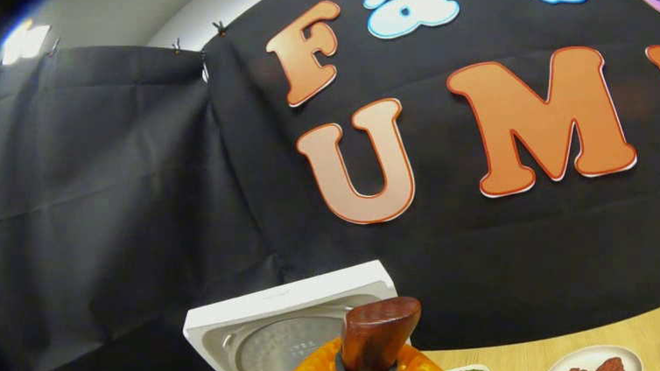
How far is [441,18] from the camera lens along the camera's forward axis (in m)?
0.515

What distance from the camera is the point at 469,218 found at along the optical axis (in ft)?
1.831

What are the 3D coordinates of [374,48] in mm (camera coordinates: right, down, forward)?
(98, -393, 618)

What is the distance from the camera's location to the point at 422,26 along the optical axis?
0.545 m

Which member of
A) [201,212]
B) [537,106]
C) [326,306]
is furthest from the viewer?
[201,212]

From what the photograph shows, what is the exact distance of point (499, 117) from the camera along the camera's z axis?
1.594 feet

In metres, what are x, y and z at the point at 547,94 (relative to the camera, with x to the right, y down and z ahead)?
(0.434, -0.232, 0.417)

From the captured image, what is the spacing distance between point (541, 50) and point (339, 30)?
51.3 cm

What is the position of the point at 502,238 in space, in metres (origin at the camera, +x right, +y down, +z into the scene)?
(0.378, 0.127, 0.522)

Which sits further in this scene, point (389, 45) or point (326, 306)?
point (389, 45)

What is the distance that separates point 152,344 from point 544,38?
1.227 m

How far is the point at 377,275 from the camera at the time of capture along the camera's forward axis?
24.4 cm

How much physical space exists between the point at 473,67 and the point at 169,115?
2.933 ft

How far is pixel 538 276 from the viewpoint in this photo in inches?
18.74

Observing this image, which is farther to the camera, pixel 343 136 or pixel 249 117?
pixel 249 117

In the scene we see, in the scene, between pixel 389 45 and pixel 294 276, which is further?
pixel 294 276

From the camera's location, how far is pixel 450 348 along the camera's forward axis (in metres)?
0.615

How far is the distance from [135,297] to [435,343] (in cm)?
83.2

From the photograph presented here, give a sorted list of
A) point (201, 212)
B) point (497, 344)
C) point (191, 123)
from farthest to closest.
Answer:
point (191, 123) > point (201, 212) > point (497, 344)

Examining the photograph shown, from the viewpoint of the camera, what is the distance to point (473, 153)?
0.533m

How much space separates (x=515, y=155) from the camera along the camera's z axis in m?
0.482

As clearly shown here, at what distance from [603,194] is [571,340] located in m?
0.379

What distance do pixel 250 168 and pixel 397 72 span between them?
0.564m
